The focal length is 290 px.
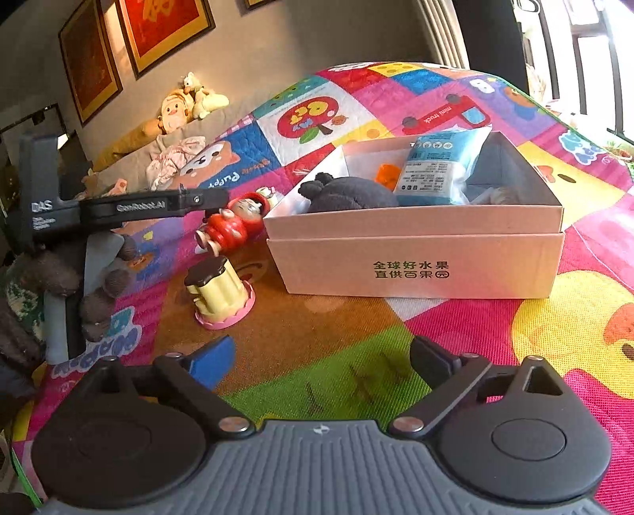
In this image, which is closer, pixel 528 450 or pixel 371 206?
pixel 528 450

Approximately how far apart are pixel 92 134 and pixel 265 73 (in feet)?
5.499

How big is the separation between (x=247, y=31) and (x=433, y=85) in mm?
1288

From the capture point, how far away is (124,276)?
8.85 inches

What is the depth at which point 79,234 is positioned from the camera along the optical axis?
186mm

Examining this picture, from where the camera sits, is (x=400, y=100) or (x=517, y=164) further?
(x=400, y=100)

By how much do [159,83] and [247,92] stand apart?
2.227 ft

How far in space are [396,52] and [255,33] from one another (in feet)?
2.412

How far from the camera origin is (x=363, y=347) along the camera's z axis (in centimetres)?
17.8

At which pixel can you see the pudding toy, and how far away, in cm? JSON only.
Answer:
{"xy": [219, 294], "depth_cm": 22.0}

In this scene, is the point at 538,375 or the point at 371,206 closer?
the point at 538,375

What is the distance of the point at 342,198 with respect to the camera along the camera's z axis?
205mm

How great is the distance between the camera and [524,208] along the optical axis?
5.23 inches

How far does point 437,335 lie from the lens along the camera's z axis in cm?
16.8

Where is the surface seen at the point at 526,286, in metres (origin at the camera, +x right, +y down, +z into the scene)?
(0.133, 0.012, 0.157)

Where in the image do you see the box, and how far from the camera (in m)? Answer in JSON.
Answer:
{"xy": [419, 258], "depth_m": 0.175}

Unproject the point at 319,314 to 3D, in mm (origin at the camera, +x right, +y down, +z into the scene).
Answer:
(-1, 34, 213)

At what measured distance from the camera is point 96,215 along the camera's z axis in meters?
0.170

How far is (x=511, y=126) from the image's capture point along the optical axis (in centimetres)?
39.5
